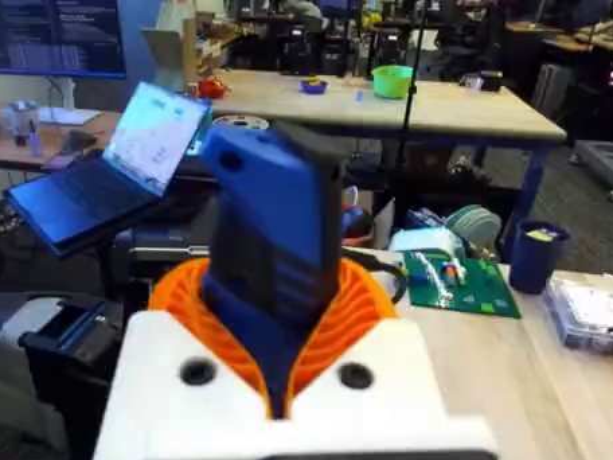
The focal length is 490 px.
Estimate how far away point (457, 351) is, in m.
0.674
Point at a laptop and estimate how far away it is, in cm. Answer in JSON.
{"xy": [89, 195], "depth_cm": 108.0}
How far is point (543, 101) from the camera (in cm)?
514.7
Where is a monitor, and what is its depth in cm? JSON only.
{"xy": [38, 38], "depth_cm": 185.0}
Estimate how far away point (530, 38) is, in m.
5.653
